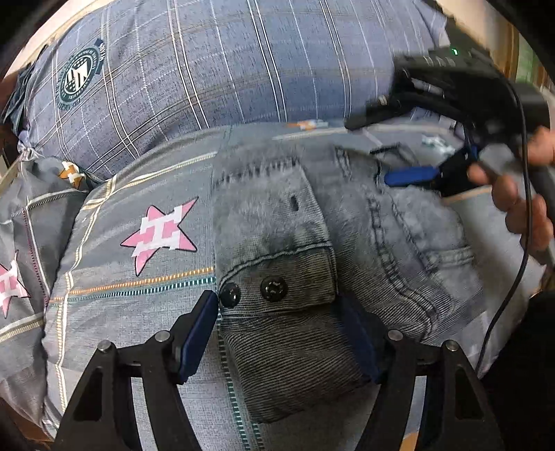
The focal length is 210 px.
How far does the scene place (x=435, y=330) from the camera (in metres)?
0.103

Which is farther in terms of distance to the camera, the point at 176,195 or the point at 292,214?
the point at 176,195

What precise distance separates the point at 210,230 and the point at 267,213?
0.081 metres

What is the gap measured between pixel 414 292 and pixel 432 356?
6.8cm

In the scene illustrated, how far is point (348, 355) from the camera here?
0.100 m

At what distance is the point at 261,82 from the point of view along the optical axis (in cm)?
33.5

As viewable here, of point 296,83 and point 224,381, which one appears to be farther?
point 296,83

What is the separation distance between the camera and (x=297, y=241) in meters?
0.138

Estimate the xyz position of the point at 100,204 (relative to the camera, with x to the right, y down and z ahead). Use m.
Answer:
(-0.302, -0.057, 0.270)

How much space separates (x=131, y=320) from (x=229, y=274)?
11.7cm

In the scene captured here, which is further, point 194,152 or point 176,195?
point 194,152

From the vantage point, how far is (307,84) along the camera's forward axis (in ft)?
1.169

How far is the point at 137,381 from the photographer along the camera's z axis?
11.5 centimetres

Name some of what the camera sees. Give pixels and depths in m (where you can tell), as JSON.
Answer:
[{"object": "black cable", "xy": [520, 275]}, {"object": "big blue plaid pillow", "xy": [243, 69], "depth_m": 0.311}, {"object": "grey quilt", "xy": [139, 278], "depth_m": 0.181}]

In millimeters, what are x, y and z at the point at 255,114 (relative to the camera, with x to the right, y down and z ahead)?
(-42, -249, 379)

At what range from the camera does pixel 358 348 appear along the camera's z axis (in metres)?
0.080

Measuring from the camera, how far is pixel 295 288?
0.124 metres

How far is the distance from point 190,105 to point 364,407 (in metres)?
0.475
